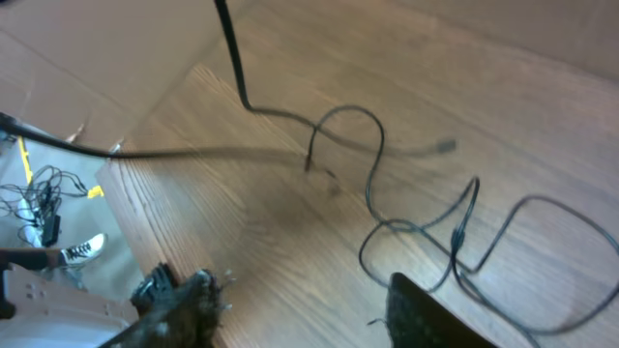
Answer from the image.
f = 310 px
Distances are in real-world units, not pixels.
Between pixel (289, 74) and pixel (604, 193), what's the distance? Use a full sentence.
A straight line from pixel (289, 74) to pixel (604, 193) would be 23.2 inches long.
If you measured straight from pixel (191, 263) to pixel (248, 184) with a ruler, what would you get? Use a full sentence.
Taking depth into account, pixel (191, 263) and pixel (248, 184) are 7.7 inches apart.
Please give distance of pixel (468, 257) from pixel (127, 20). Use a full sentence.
As the crow flies, pixel (468, 257) to pixel (127, 20) is 32.8 inches.
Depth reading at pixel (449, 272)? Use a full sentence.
Along the camera's viewing axis, pixel (449, 272) is 17.7 inches out.
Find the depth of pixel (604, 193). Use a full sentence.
Pixel (604, 193) appears at a camera distance of 16.4 inches.
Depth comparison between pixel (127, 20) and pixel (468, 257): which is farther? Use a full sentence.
As for pixel (127, 20) and pixel (468, 257), the farther away is pixel (127, 20).
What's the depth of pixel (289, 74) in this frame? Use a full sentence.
Seen from the camera, pixel (289, 74) lies at a depth of 28.3 inches.
